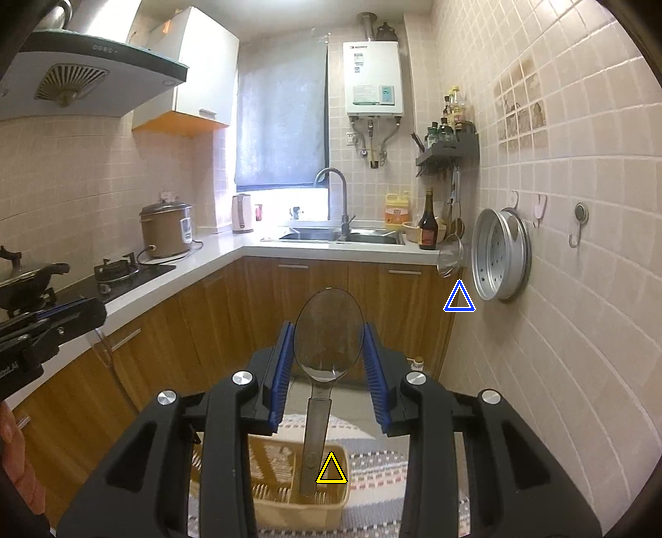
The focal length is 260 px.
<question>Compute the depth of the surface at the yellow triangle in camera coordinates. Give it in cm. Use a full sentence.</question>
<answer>The z-distance from the camera to the surface at the yellow triangle is 20.8cm.</answer>
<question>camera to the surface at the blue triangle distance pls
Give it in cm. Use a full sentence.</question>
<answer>The distance from the camera to the surface at the blue triangle is 103.1cm.</answer>
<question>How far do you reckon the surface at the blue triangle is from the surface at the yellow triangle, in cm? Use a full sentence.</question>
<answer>The real-world distance between the surface at the blue triangle and the surface at the yellow triangle is approximately 100.8cm.</answer>
